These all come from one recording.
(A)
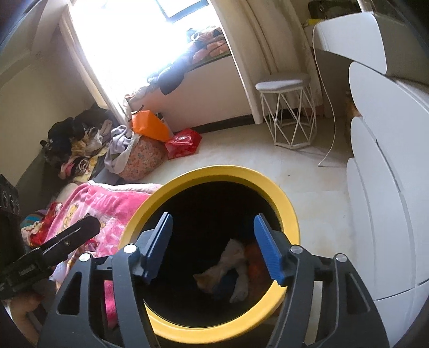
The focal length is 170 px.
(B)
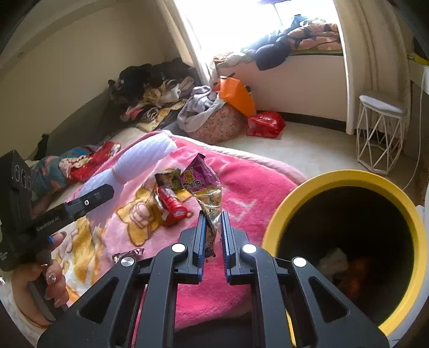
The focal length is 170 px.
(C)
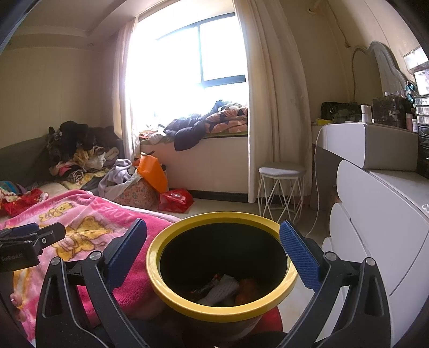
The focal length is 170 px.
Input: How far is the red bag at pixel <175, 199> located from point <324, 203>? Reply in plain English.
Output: Going straight from the red bag at pixel <175, 199> to point <324, 203> covers 54.7 inches.
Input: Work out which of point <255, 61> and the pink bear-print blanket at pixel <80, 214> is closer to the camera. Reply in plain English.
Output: Of point <255, 61> and the pink bear-print blanket at pixel <80, 214>, the one in front from the camera's view is the pink bear-print blanket at pixel <80, 214>.
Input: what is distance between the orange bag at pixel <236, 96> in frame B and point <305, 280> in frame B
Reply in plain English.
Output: The distance separating the orange bag at pixel <236, 96> in frame B and point <305, 280> in frame B is roughly 59.4 inches.
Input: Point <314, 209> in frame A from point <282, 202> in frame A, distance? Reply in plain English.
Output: The segment joining point <314, 209> in frame A and point <282, 202> in frame A has a length of 24.0 inches.
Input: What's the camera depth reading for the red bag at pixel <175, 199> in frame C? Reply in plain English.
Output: The distance between the lens and the red bag at pixel <175, 199> in frame C is 61.7 inches.
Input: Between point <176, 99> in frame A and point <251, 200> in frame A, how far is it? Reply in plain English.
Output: Measured point to point, point <251, 200> in frame A and point <176, 99> in frame A are 58.8 inches apart.
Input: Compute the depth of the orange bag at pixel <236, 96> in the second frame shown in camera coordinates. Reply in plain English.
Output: In camera coordinates, the orange bag at pixel <236, 96> in the second frame shown has a depth of 53.1 inches.
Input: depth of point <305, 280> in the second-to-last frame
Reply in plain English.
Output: The camera sees point <305, 280> in the second-to-last frame at a depth of 2.1 inches.
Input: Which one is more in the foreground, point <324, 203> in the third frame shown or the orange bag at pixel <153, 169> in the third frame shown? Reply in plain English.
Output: Between the orange bag at pixel <153, 169> in the third frame shown and point <324, 203> in the third frame shown, the nearer to the camera turns out to be point <324, 203> in the third frame shown.
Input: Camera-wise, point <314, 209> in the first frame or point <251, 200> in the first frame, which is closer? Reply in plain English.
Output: Comparing point <314, 209> in the first frame and point <251, 200> in the first frame, the smaller distance from the camera belongs to point <251, 200> in the first frame.
